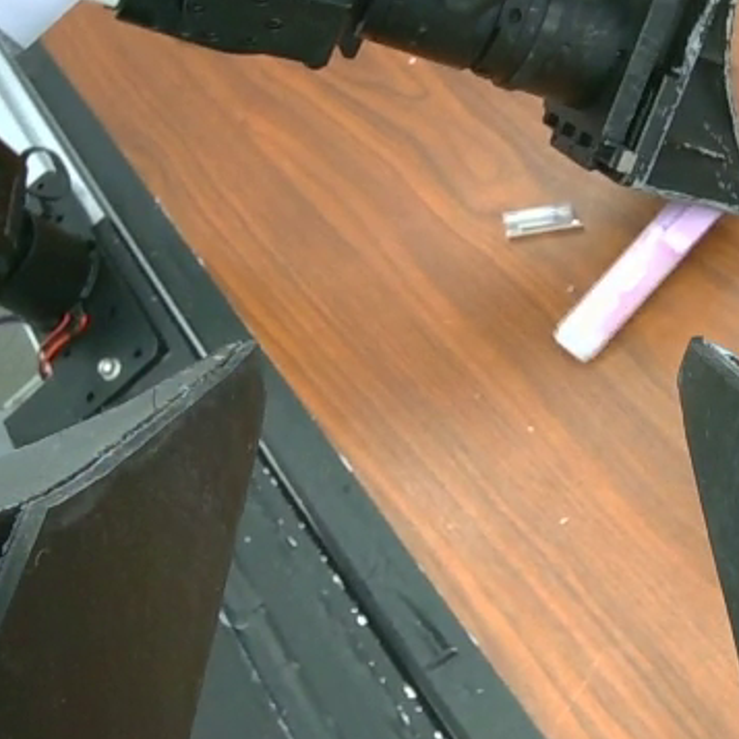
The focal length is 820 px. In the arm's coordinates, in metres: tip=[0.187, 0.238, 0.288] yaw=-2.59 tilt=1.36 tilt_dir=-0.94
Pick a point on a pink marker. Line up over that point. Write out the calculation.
Pink marker: pixel (677, 228)
Spot straight below the gripper: (654, 551)
Offset right in the picture ≈ 0.030 m
Offset up in the picture ≈ 0.144 m
Picture right, in the arm's axes = (cos(yaw), sin(yaw)) = (cos(-2.59), sin(-2.59)) = (-0.852, -0.524)
Picture up, in the arm's axes = (-sin(yaw), cos(yaw)) = (0.524, -0.852)
Move = offset right × picture right + offset up × picture up = 0.030 × (-0.852, -0.524) + 0.144 × (0.524, -0.852) = (0.050, -0.138) m
Target = tip + move = (0.187, 0.238) + (0.050, -0.138) = (0.237, 0.100) m
Distance to move = √(0.050² + (-0.138)²) = 0.147 m
Lined up to begin with (within 0.02 m)? 0.147 ≥ 0.02, so no
